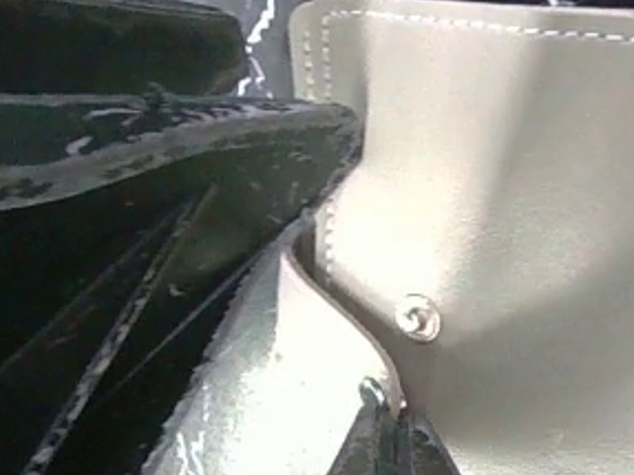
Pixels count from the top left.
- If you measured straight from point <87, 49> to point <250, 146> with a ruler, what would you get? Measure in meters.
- Approx. 0.036 m
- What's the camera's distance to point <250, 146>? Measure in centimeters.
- Approx. 12.0 cm
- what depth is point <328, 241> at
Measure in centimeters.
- Approx. 15.8 cm
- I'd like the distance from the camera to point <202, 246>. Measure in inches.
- Approx. 4.9 in
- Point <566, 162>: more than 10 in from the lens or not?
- No
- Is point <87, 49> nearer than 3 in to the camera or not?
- No
